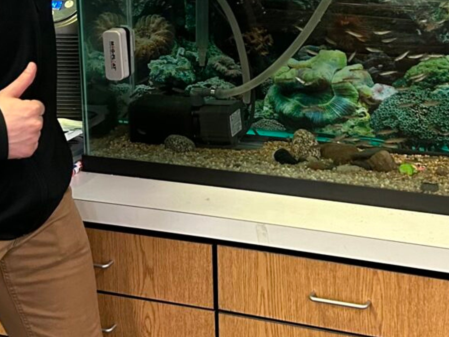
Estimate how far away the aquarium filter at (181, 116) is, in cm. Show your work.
Edges: (128, 118), (246, 120)
Actual size ≈ 24.3 cm
Size in pixels = sqrt((246 - 128)^2 + (120 - 118)^2) = 118 px
Focal length ≈ 990 px
Depth = focal length * actual size / size in pixels = 990 * 24.3 / 118 = 203.9 cm
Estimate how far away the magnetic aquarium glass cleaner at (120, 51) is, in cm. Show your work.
Edges: (116, 27), (120, 82)
Actual size ≈ 11.2 cm
Size in pixels = sqrt((120 - 116)^2 + (82 - 27)^2) = 55 px
Depth = focal length * actual size / size in pixels = 990 * 11.2 / 55 = 201.6 cm
